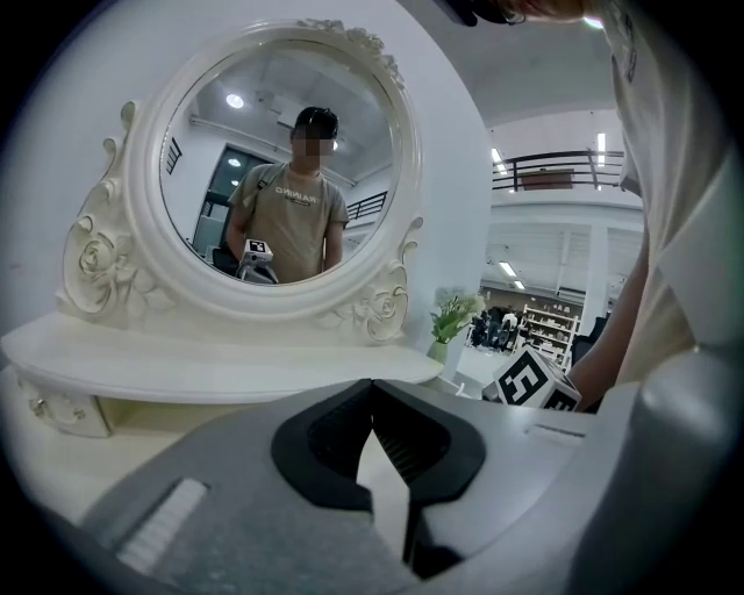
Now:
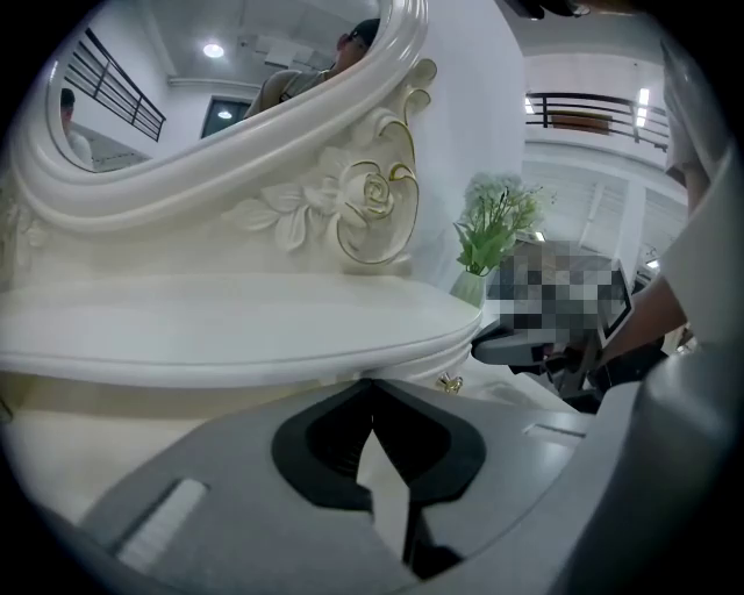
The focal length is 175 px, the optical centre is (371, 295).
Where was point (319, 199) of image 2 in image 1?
[361, 311]
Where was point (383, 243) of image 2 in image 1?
[388, 329]
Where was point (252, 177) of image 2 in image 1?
[334, 303]
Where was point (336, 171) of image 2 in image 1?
[368, 295]
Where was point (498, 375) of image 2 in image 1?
hidden
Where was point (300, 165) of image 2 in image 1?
[353, 295]
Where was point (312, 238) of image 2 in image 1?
[355, 329]
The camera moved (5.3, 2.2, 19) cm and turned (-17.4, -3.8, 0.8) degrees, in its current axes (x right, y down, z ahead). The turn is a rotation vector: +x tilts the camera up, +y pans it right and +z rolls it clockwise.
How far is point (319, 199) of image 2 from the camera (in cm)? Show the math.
In image 1: (361, 311)
Lens distortion: too large to triangulate
Estimated depth ≈ 15.9 cm
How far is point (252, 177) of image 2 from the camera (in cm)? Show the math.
In image 1: (334, 303)
Lens distortion: too large to triangulate
Estimated depth ≈ 11.4 cm
